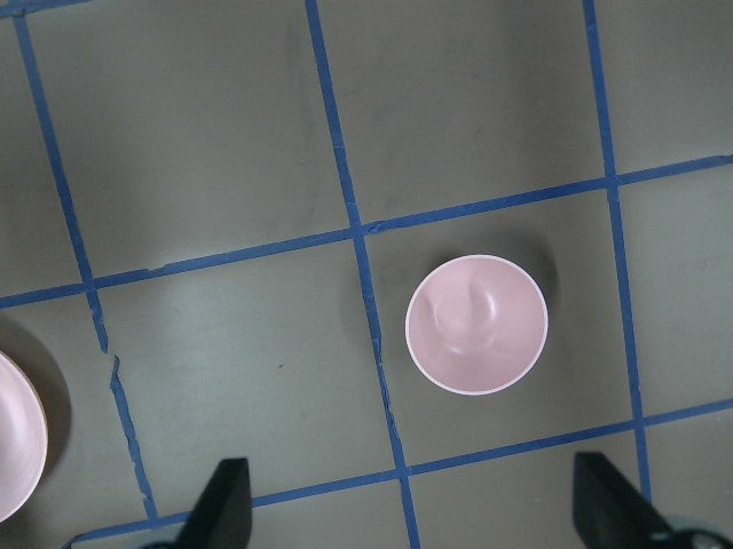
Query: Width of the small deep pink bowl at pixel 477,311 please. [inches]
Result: 4.7 inches.
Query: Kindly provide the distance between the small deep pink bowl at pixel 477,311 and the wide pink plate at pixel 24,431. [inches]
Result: 16.8 inches.
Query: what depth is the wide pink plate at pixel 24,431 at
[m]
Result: 0.482 metres.
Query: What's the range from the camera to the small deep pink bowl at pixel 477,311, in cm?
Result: 48.8 centimetres.
